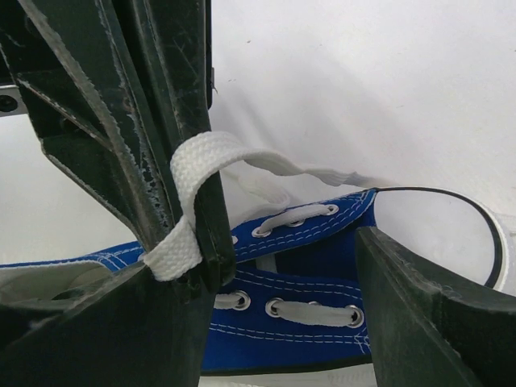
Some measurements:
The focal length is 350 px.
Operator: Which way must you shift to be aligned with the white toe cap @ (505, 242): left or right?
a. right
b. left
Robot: a. right
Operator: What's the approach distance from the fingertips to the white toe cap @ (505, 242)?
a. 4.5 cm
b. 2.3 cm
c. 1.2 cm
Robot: c. 1.2 cm
